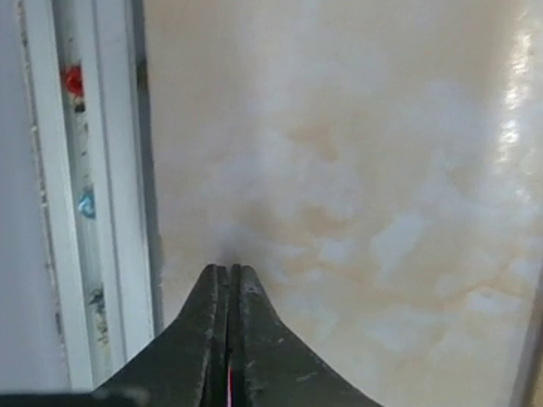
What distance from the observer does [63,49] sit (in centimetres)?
19.4

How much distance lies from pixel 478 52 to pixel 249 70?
45mm

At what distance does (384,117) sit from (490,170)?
23mm

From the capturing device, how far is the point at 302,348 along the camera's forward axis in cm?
9.6

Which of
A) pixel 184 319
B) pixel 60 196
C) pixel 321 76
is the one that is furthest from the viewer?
pixel 60 196

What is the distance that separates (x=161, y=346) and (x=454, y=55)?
77 millimetres

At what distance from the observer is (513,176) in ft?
0.42

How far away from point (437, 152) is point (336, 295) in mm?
40

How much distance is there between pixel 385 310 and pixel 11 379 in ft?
0.44

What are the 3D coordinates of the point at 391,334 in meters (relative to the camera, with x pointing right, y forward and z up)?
(0.027, 0.147, -0.030)

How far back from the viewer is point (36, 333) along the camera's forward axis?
0.22m

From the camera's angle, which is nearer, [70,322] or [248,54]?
[248,54]

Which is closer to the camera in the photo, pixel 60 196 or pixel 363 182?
pixel 363 182

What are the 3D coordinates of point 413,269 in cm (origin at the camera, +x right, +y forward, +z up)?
(3.0, 14.1, -1.4)

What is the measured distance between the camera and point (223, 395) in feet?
0.27

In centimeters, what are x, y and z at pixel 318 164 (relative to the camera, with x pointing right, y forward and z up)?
(1.0, 13.8, 0.8)

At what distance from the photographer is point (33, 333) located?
220 mm

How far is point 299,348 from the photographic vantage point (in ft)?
0.32

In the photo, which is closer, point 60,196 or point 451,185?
point 451,185

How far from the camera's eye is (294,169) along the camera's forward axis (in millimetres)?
139

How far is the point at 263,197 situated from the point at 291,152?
0.01 meters

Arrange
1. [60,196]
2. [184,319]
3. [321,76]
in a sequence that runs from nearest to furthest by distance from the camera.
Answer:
1. [184,319]
2. [321,76]
3. [60,196]

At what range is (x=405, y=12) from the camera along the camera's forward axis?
0.12 meters
